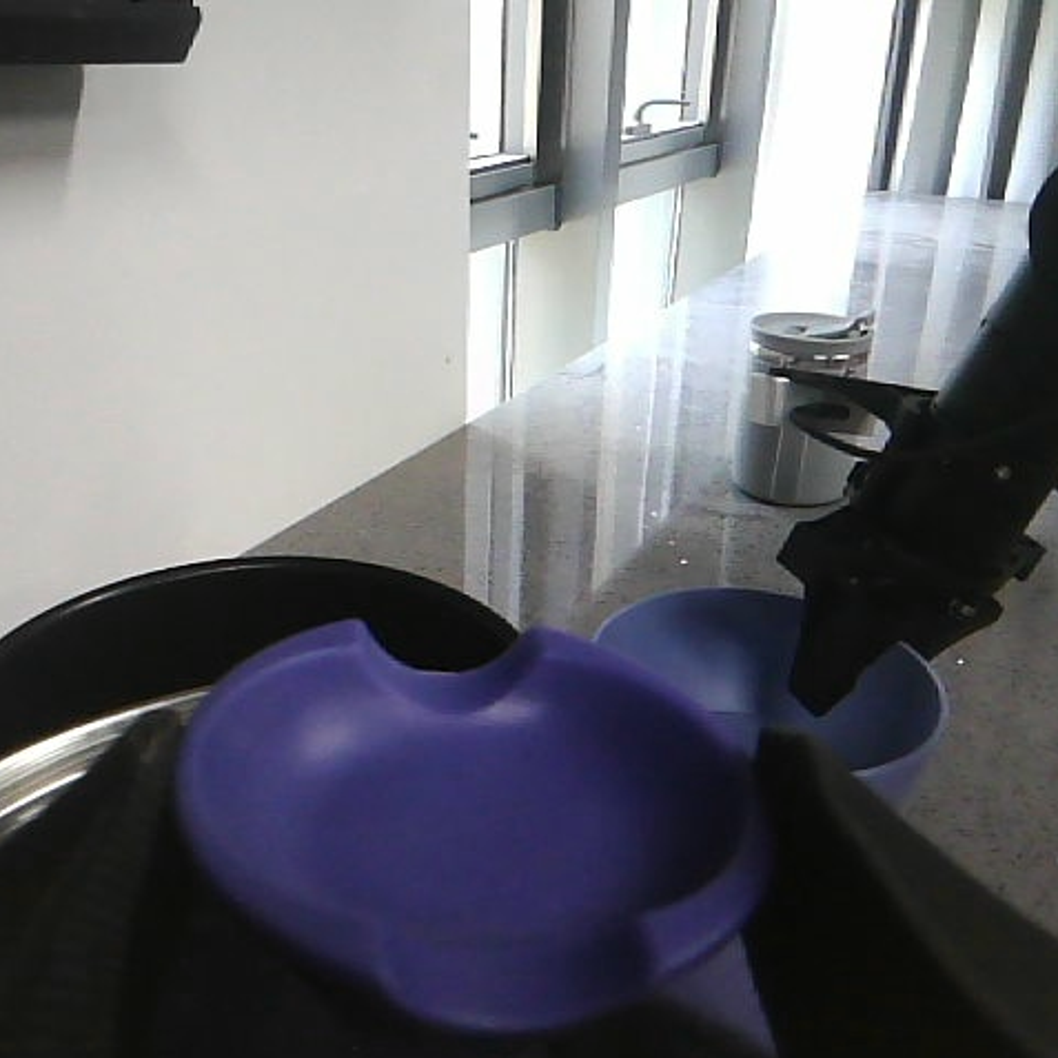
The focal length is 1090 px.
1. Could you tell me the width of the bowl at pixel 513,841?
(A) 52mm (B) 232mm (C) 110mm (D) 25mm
A
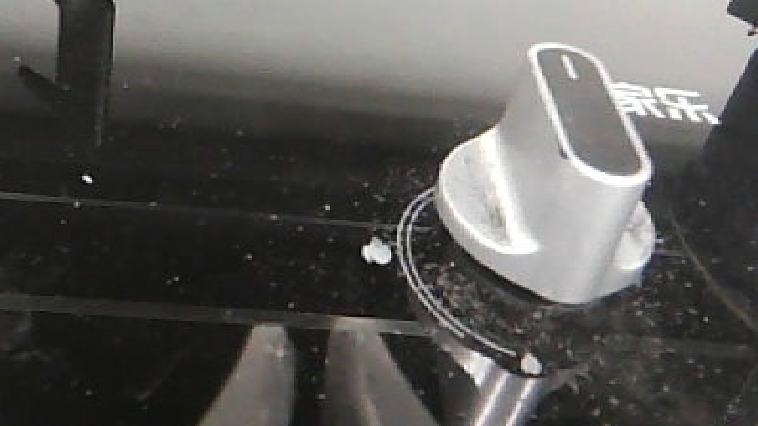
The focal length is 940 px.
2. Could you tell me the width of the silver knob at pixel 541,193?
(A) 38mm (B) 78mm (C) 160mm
A
